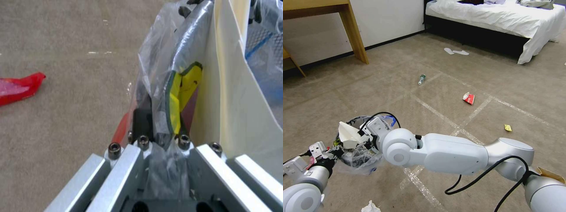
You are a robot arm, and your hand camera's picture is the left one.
What distance is the spot at (98,67) from the camera at? A rough figure will do. 605 mm
Can you tell me whether the spot at (122,110) or the spot at (82,184) is closer to the camera? the spot at (82,184)
Find the depth of the spot at (63,87). A rough figure will do. 511 mm
Has the spot at (246,76) got more than 150 mm of space between it and the camera? no
Camera-wise, the spot at (240,163) or the spot at (240,35), which is closer? the spot at (240,163)
